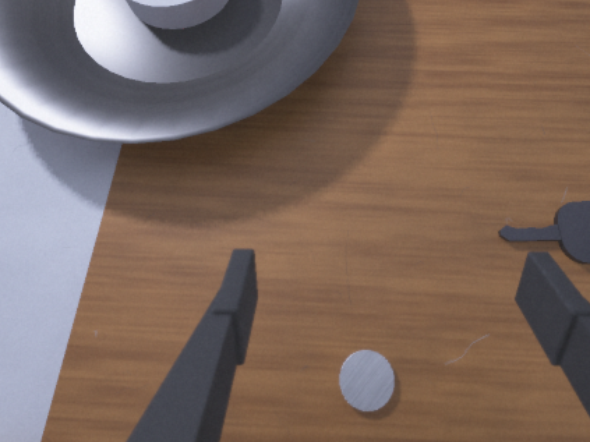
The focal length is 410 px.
10 centimetres — is the key seen at x=579, y=233 closer than that to the camera? Yes or no? No
How far is the key seen at x=579, y=233 to the coin seen at x=367, y=381? Roughly is fine. Write numbers in words. Ten centimetres
which is deeper point x=215, y=279 or the plate seen at x=127, y=66 The plate seen at x=127, y=66
Please give distance of the plate seen at x=127, y=66 from point x=28, y=91. Roughly is fine. Write numbers in words. Four centimetres
What's the depth to point x=343, y=251? Roughly is fine. Write numbers in words. Seventeen centimetres
